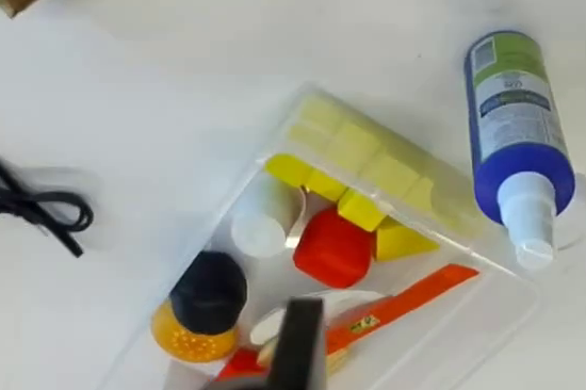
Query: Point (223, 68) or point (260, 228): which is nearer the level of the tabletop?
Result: Point (223, 68).
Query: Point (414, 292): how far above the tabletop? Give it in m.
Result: About 0.025 metres.
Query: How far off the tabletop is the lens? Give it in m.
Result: About 0.469 metres.
